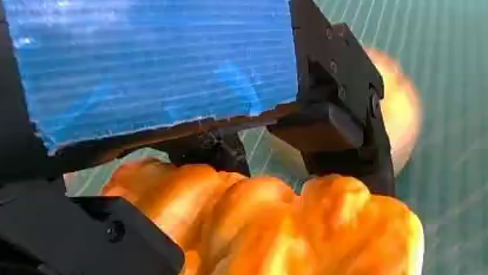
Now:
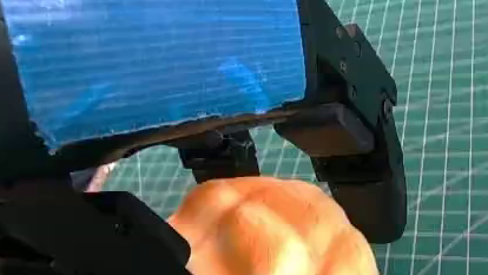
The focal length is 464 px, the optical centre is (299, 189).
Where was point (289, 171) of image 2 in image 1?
hidden
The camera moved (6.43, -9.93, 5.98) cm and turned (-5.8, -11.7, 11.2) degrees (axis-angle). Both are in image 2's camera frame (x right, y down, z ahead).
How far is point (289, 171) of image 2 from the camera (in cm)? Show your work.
Match in image 1: hidden, so can't triangulate
Depth ~ 21.9 cm
